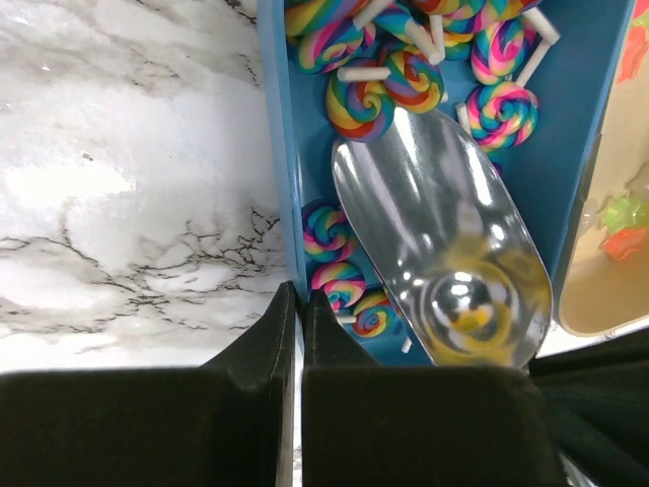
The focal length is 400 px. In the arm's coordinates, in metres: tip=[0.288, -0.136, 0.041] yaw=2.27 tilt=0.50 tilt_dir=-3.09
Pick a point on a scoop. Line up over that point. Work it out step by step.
Scoop: pixel (433, 217)
Spot straight below the gripper: (292, 263)
Error right in the image ≈ 0.043 m
Error up in the image ≈ 0.031 m
Image right, in the arm's axes = (cos(yaw), sin(yaw)) = (cos(2.27), sin(2.27)) = (-0.644, 0.765)
Image up, in the arm's axes = (-sin(yaw), cos(yaw)) = (-0.765, -0.644)
Move = error right * image right + error up * image up = 0.043 * (-0.644, 0.765) + 0.031 * (-0.765, -0.644) = (-0.051, 0.013) m
Target = tip + move = (0.288, -0.136) + (-0.051, 0.013) = (0.237, -0.123) m
Distance to move = sqrt((-0.051)^2 + 0.013^2) = 0.053 m
Lined up before the move (within 0.02 m)? 0.053 >= 0.02, so no
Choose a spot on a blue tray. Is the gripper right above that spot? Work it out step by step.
Blue tray: pixel (571, 81)
Spot straight below the gripper: (292, 263)
Error right in the image ≈ 0.089 m
Error up in the image ≈ 0.074 m
Image right, in the arm's axes = (cos(yaw), sin(yaw)) = (cos(2.27), sin(2.27)) = (-0.644, 0.765)
Image up, in the arm's axes = (-sin(yaw), cos(yaw)) = (-0.765, -0.644)
Move = error right * image right + error up * image up = 0.089 * (-0.644, 0.765) + 0.074 * (-0.765, -0.644) = (-0.114, 0.020) m
Target = tip + move = (0.288, -0.136) + (-0.114, 0.020) = (0.174, -0.116) m
Distance to move = sqrt((-0.114)^2 + 0.020^2) = 0.116 m
Lined up (within 0.02 m)? 0.116 >= 0.02, so no
